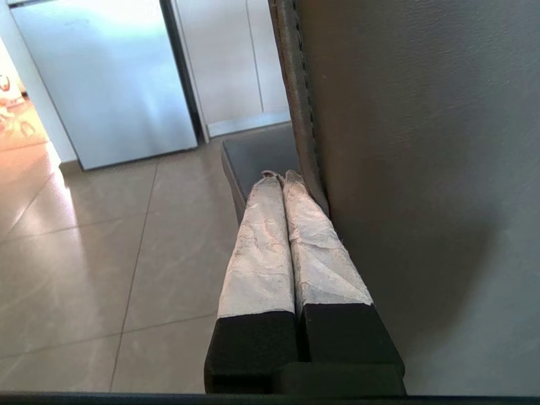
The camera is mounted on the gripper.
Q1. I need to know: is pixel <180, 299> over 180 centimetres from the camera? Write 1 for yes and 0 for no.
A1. 0

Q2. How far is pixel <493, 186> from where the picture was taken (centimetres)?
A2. Estimated at 15.5 centimetres.

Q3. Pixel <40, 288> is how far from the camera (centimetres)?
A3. Approximately 119.3 centimetres.

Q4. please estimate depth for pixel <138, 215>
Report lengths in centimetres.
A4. The depth is 150.7 centimetres.

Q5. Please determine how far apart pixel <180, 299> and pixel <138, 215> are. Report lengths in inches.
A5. That's roughly 22.1 inches.

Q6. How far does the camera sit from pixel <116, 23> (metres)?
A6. 1.614 metres.

